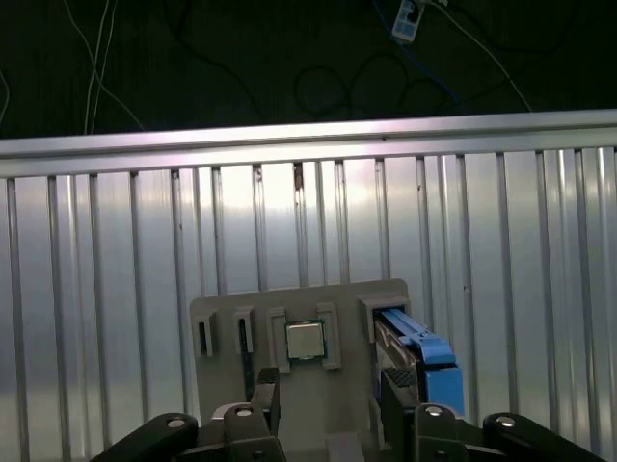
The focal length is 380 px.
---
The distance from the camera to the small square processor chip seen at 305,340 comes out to 34.9 cm.
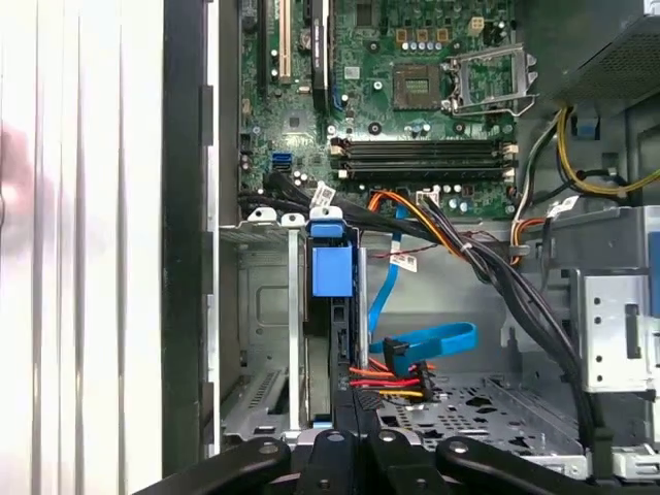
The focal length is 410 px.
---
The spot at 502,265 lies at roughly 29.1 cm from the camera.
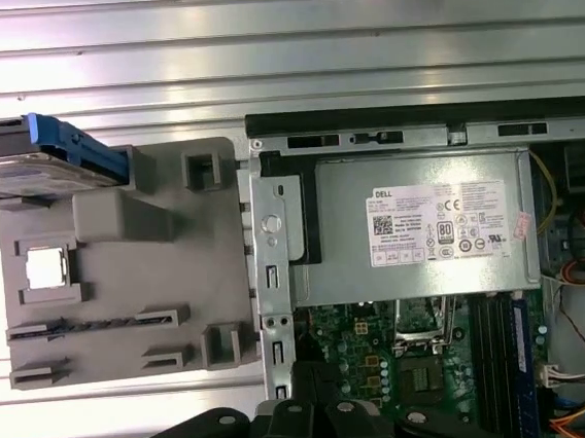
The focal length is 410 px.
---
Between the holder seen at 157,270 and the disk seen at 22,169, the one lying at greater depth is the holder.
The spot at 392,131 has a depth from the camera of 21.4 cm.
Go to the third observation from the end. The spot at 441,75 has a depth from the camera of 121.7 cm.
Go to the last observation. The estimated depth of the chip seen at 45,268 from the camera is 34.8 cm.
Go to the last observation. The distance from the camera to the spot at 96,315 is 35.9 cm.
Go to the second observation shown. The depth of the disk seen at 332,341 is 22.2 cm.
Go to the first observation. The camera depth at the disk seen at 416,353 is 22.5 cm.
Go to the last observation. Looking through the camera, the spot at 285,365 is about 20.2 cm away.
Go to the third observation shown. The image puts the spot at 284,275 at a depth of 20.5 cm.
